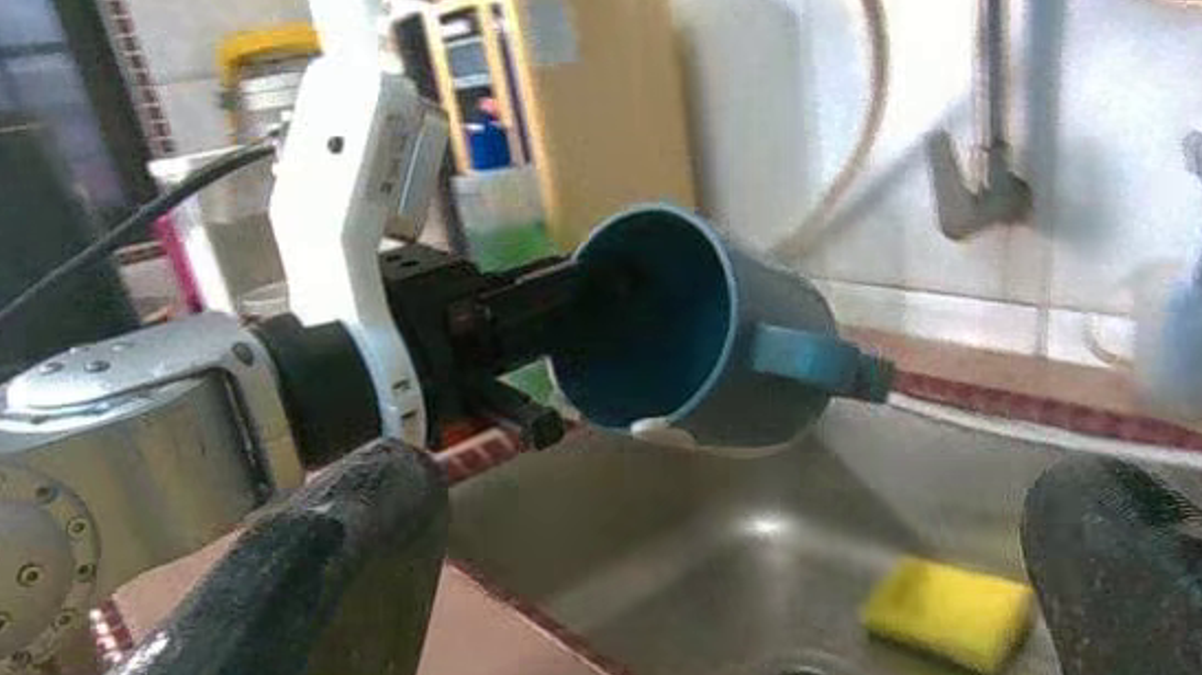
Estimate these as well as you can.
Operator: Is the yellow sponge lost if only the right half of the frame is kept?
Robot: No.
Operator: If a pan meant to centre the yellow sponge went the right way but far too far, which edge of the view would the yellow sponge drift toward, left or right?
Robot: Left.
